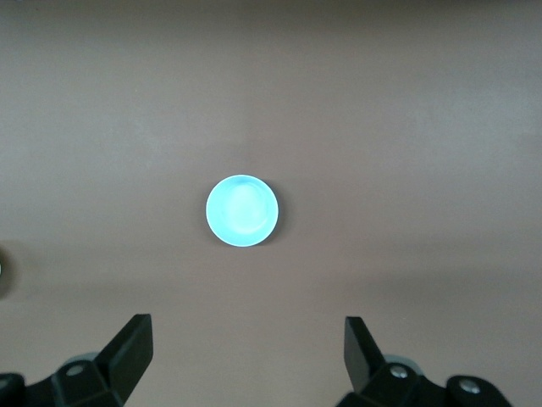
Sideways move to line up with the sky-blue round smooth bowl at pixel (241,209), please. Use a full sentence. The left-right offset of the sky-blue round smooth bowl with respect to the end effector is 1.6 in left.
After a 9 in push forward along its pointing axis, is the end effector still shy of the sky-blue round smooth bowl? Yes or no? Yes.
